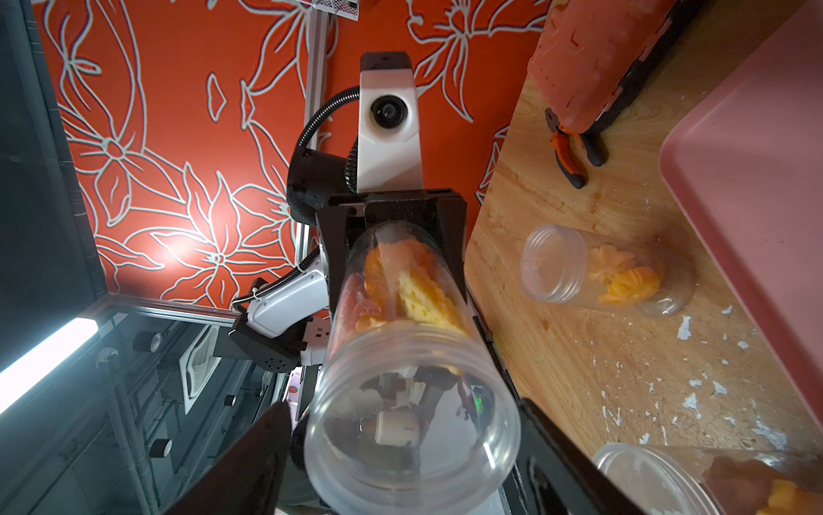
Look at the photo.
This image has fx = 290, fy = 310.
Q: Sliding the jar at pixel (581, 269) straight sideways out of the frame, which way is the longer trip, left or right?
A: left
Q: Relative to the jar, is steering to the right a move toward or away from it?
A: toward
